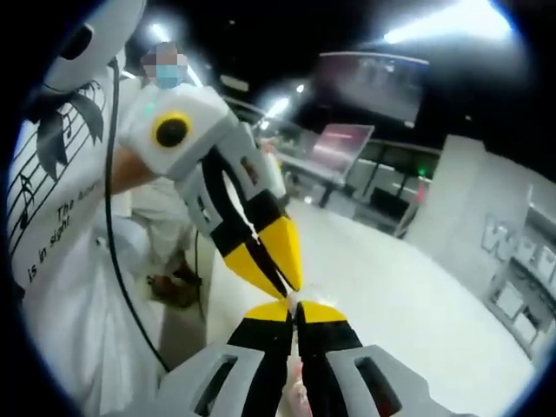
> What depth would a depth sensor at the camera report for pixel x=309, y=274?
23.3cm
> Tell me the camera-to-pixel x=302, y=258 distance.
27.0cm
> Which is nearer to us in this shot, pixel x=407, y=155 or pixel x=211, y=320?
Pixel x=211, y=320
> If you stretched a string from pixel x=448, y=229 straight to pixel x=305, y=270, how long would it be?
272.5cm
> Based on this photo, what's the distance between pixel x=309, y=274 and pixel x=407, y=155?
388.9cm
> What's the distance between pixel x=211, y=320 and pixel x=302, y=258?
17.7cm
